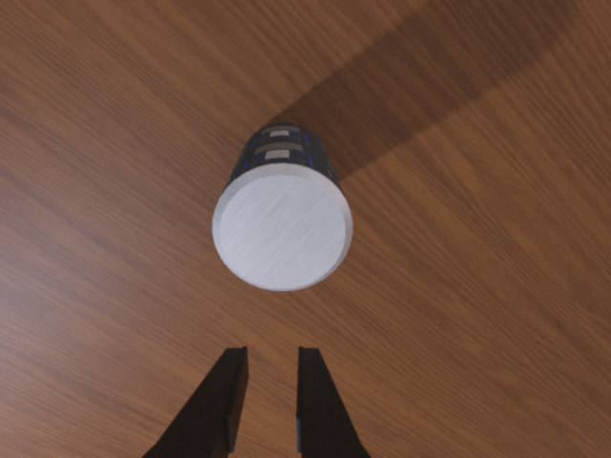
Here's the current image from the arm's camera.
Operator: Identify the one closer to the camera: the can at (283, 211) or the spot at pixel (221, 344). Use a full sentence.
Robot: Comparing the can at (283, 211) and the spot at pixel (221, 344), the smaller distance from the camera belongs to the can at (283, 211).
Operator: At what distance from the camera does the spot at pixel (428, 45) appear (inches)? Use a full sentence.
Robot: Looking through the camera, the spot at pixel (428, 45) is about 10 in away.
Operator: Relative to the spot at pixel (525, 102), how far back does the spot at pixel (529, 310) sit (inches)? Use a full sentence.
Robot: The distance from the camera to the spot at pixel (529, 310) exceeds that to the spot at pixel (525, 102) by 3 in.
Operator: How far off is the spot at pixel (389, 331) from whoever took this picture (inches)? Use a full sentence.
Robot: The depth at the spot at pixel (389, 331) is 14 in.
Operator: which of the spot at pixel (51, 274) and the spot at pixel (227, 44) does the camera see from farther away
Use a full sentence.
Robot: For the spot at pixel (51, 274) versus the spot at pixel (227, 44), the deeper object is the spot at pixel (51, 274).
